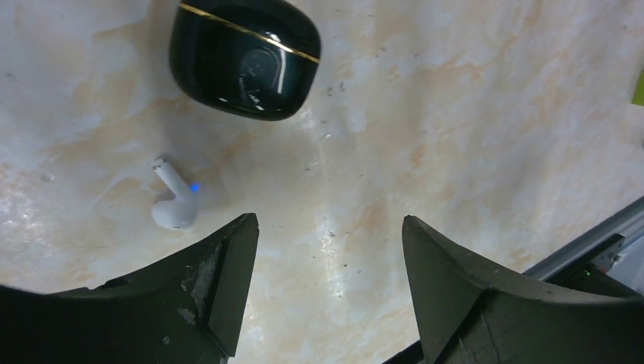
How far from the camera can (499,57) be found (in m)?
0.202

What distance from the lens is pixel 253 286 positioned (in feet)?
0.623

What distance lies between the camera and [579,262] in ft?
1.417

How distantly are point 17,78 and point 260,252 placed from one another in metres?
0.123

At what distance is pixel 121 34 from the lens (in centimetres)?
11.2

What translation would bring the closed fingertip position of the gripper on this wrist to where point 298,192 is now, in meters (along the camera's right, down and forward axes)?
(-0.016, -0.013, 0.027)

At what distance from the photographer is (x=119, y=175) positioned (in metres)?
0.131

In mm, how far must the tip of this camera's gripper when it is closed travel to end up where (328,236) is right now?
53

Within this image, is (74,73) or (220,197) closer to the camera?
(74,73)

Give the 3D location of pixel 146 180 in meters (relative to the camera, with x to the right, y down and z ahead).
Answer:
(-0.076, -0.001, 0.137)

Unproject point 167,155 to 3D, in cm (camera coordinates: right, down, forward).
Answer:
(-6.7, -1.1, 13.6)

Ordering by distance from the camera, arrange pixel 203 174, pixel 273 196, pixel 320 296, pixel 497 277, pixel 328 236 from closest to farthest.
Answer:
pixel 497 277 < pixel 203 174 < pixel 273 196 < pixel 328 236 < pixel 320 296

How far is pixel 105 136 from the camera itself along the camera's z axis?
12.3 cm

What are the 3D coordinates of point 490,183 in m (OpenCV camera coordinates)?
(0.129, 0.001, 0.258)

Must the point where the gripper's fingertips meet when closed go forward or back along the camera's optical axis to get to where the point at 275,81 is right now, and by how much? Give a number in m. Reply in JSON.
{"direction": "back", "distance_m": 0.029}

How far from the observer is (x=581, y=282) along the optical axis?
1.392 feet

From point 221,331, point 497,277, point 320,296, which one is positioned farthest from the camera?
point 320,296

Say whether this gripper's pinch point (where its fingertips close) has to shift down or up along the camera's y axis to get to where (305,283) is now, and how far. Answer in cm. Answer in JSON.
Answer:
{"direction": "down", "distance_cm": 4.5}

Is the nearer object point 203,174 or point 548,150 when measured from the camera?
point 203,174

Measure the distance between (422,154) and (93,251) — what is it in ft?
0.593

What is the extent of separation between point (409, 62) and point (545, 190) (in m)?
0.224

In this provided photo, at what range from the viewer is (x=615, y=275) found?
0.519 m

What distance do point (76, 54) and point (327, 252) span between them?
156mm

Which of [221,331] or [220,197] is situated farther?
[220,197]

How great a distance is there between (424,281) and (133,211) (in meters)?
0.122

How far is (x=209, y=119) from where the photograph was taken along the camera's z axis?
0.138m

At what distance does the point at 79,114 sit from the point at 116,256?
0.064 meters
